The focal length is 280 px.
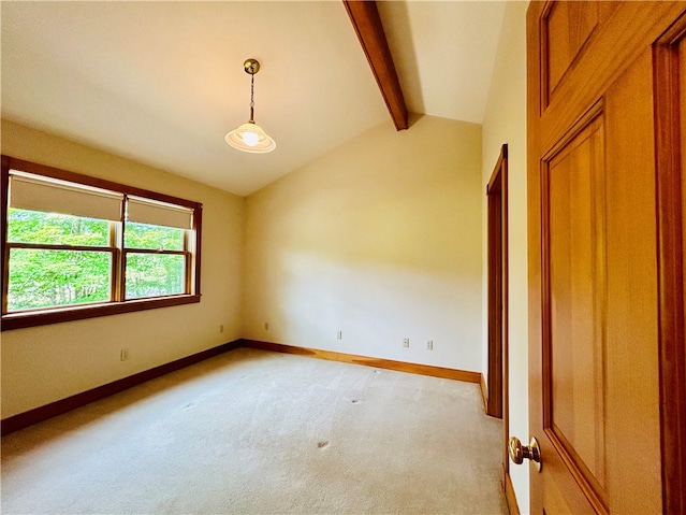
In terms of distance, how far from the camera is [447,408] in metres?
2.63

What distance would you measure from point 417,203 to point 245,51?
2.36 m

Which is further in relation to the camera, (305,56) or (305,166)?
(305,166)

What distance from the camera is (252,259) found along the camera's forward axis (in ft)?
14.5

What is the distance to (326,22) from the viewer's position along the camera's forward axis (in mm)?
2045

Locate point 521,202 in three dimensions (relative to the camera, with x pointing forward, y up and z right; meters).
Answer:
(1.37, 0.27, 0.88)

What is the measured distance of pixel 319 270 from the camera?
13.1ft

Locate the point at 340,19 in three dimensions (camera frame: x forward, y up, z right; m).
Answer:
(2.04, 1.75, -0.02)

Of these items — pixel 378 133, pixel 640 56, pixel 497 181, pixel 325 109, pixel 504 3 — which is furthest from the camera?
pixel 378 133

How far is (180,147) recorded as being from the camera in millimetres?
2984

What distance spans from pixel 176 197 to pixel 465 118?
3.60 meters

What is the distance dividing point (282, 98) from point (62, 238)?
2.38 metres

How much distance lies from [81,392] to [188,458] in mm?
1485

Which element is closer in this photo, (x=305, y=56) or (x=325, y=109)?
(x=305, y=56)

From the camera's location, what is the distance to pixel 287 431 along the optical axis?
2226 mm

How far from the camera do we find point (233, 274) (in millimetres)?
4320

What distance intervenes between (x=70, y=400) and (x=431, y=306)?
12.1ft

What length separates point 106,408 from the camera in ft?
8.26

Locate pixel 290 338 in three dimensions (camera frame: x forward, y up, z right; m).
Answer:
(4.15, -1.21, -0.79)

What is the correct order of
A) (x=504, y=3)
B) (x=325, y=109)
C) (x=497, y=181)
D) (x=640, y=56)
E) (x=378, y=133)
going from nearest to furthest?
1. (x=640, y=56)
2. (x=504, y=3)
3. (x=497, y=181)
4. (x=325, y=109)
5. (x=378, y=133)

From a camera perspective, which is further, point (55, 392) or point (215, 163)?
point (215, 163)

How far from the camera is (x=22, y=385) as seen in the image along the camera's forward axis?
2.20 metres

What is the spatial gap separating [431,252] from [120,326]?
352 centimetres
